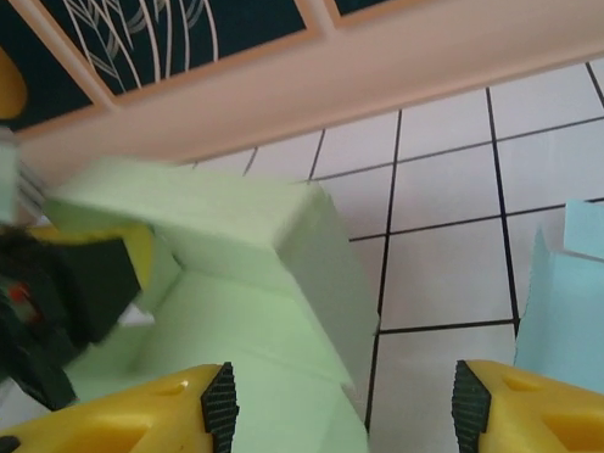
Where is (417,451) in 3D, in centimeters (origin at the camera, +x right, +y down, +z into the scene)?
(7.0, 13.6, 29.1)

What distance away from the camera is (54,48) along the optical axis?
653 millimetres

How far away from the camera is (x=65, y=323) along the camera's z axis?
0.223m

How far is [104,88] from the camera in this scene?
0.683m

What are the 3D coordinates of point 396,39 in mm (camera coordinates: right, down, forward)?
(108, -214, 536)

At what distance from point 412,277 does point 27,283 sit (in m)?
0.269

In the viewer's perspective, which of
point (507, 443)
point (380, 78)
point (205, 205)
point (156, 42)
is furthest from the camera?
point (156, 42)

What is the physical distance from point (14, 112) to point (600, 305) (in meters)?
0.813

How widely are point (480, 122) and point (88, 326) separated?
40.1cm

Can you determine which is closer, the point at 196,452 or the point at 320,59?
the point at 196,452

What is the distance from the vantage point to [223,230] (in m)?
0.184

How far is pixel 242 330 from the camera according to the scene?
0.290 m

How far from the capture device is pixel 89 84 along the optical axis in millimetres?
683

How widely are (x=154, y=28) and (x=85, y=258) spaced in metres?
0.448

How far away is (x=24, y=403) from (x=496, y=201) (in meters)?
0.474

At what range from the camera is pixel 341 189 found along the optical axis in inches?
19.79

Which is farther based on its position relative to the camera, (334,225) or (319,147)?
(319,147)

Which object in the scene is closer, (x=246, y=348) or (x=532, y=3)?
(x=246, y=348)

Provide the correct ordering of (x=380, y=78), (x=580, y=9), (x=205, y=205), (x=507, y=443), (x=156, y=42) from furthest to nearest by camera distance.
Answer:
(x=156, y=42) > (x=380, y=78) > (x=580, y=9) > (x=205, y=205) > (x=507, y=443)

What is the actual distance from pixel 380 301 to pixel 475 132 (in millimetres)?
211

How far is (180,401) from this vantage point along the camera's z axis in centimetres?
7.6

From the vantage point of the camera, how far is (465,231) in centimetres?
38.9

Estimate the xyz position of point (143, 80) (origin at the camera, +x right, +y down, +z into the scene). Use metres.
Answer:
(-0.215, -0.198, 0.659)
